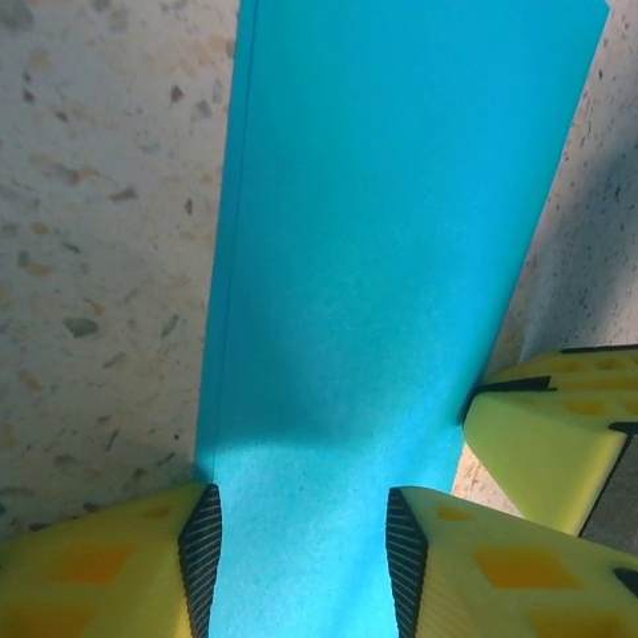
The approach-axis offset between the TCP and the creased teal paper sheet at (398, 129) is 3.0 cm.
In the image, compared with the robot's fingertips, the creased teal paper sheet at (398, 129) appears higher.
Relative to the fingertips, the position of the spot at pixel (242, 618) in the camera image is lower.
